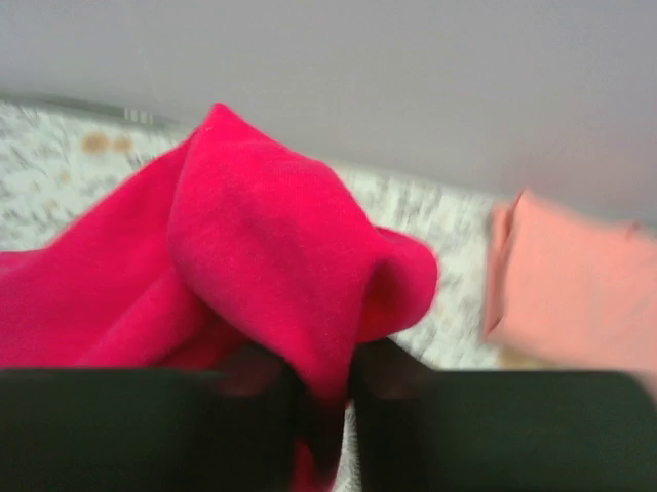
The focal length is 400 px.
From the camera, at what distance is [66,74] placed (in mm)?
570

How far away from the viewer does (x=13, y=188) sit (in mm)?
542

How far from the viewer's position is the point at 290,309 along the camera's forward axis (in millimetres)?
91

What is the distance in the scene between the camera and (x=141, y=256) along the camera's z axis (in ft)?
0.420

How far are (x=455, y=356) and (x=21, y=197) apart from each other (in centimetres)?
60.2

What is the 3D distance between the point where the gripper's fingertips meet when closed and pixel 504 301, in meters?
0.379

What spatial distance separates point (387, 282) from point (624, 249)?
0.557 meters

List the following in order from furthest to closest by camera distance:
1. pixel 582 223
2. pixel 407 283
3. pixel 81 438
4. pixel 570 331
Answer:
1. pixel 582 223
2. pixel 570 331
3. pixel 407 283
4. pixel 81 438

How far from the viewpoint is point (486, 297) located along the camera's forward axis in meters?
0.517

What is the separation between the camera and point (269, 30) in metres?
0.446

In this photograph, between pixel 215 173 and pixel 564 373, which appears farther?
pixel 215 173

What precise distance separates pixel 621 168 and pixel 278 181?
1.912ft

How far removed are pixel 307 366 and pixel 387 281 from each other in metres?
0.027

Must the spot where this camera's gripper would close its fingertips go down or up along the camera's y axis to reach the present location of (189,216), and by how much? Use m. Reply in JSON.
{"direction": "up", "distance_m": 0.028}

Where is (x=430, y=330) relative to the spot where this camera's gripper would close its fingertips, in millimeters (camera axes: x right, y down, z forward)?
(126, 79, 345)

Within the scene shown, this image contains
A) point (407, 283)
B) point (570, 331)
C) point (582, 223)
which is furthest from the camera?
point (582, 223)

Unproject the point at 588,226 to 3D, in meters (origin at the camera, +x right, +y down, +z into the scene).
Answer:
(0.345, -0.033, 0.530)

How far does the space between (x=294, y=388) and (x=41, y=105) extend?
72.0 centimetres

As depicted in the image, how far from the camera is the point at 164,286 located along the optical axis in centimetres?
10.8

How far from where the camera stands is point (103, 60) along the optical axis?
53.6 centimetres

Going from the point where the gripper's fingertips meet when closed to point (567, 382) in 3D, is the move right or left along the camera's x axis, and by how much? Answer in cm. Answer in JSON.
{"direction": "right", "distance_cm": 2.1}

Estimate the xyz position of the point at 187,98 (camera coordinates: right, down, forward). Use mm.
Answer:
(-200, -214, 566)

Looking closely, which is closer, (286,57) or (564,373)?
(564,373)

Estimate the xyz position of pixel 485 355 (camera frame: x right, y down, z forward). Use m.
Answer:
(0.189, 0.127, 0.486)

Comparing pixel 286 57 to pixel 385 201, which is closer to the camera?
pixel 286 57

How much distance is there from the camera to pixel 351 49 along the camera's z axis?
44.6 centimetres

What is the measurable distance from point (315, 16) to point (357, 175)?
22.3cm
